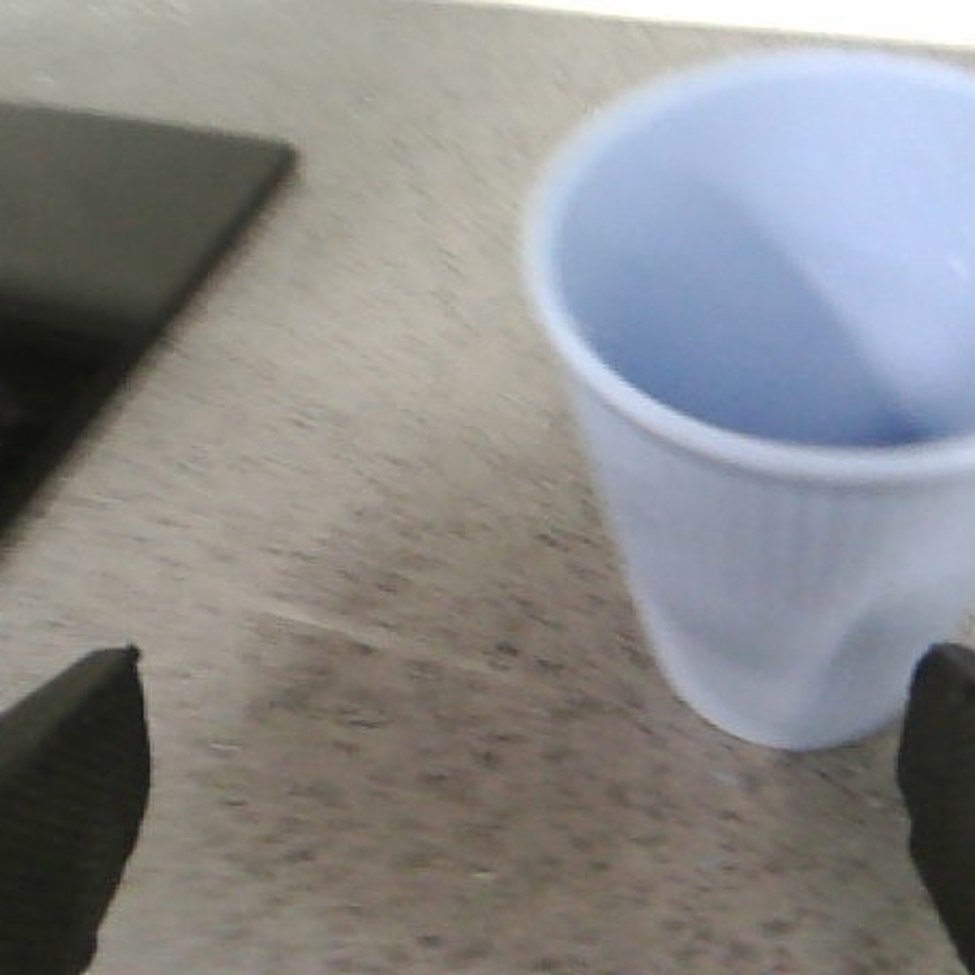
Operator: If the end effector travels 3.6 centimeters straight along where it's pointed, does it stop short of the cup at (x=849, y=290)?
Options: No | Yes
Robot: Yes
Operator: Which way should you move, and how far in each direction, so you point directly at the cup?
Options: 5.4 centimeters to the left and 2.9 centimeters down | 5.4 centimeters to the right and 2.9 centimeters up | 5.4 centimeters to the right and 2.9 centimeters down | 5.4 centimeters to the left and 2.9 centimeters up
Robot: 5.4 centimeters to the right and 2.9 centimeters up
